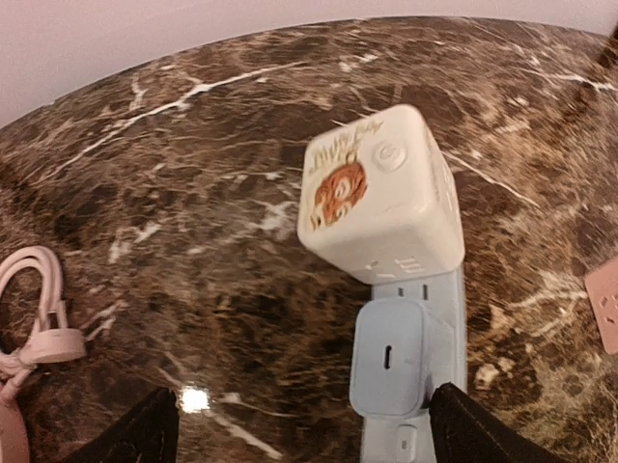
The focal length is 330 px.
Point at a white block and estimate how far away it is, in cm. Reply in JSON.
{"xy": [379, 212], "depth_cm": 10.7}
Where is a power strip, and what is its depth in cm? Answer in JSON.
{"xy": [389, 441], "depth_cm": 11.1}
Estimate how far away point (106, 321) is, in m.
0.185
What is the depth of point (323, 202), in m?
0.123
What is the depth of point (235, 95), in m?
0.271
